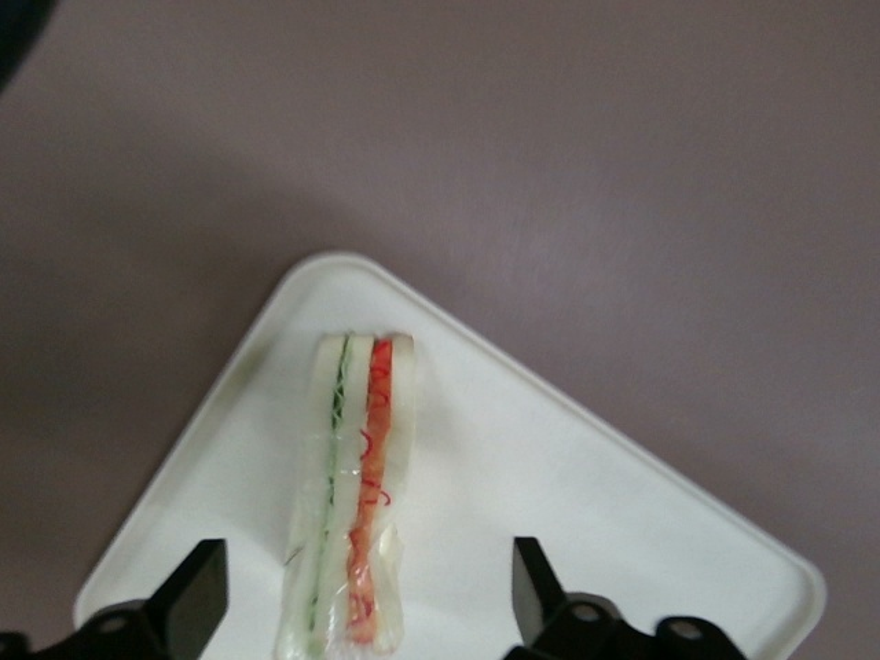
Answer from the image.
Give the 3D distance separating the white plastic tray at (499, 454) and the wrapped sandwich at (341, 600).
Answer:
approx. 11.6 centimeters
